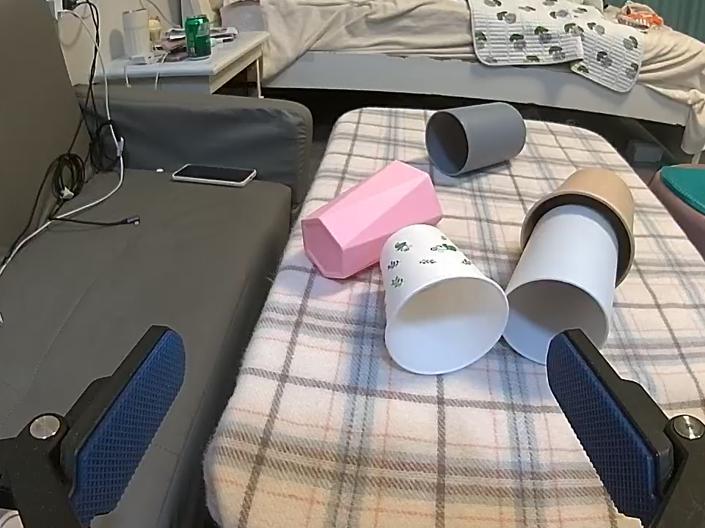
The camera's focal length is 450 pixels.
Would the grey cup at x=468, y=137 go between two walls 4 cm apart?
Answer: no
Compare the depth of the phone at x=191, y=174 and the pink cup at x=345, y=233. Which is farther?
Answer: phone
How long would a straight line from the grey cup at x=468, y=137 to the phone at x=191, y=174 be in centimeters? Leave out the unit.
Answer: 63.2
